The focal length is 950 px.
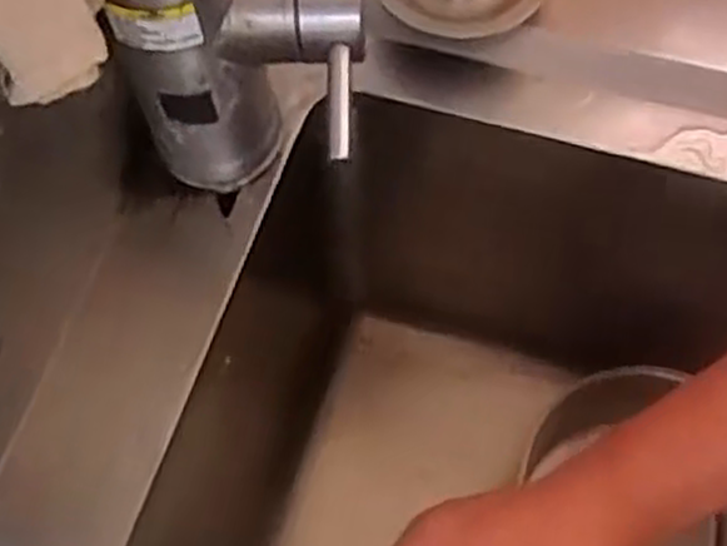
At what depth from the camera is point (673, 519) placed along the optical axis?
34.6 centimetres

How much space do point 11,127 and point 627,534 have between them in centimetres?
26.1

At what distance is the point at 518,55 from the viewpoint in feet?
1.496

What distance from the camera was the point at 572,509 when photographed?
0.352m

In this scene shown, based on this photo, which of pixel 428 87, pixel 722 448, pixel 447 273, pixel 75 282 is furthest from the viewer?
pixel 447 273

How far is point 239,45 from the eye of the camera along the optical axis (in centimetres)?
34.9

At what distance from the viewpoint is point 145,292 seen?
41.7 cm

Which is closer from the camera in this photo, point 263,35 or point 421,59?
point 263,35

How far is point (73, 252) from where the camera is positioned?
15.21 inches

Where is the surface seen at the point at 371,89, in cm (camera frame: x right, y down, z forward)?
(0.4, -8.8, 45.4)

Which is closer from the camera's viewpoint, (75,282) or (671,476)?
(671,476)

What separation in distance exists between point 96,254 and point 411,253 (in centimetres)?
27.8

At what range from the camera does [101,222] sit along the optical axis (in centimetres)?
40.1

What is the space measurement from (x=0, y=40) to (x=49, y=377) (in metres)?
0.139

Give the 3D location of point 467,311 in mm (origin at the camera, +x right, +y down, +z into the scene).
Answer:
(72, 27, 654)

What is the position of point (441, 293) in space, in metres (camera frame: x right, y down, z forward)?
(0.054, 0.014, 0.650)

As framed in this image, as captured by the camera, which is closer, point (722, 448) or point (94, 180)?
point (722, 448)

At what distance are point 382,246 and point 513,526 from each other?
12.10 inches

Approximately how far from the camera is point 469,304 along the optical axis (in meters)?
0.653

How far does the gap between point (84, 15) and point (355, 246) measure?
0.348 metres

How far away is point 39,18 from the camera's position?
0.989 feet

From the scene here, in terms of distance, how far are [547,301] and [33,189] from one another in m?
0.386

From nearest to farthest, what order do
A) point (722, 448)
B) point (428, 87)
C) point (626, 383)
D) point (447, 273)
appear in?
point (722, 448), point (428, 87), point (626, 383), point (447, 273)
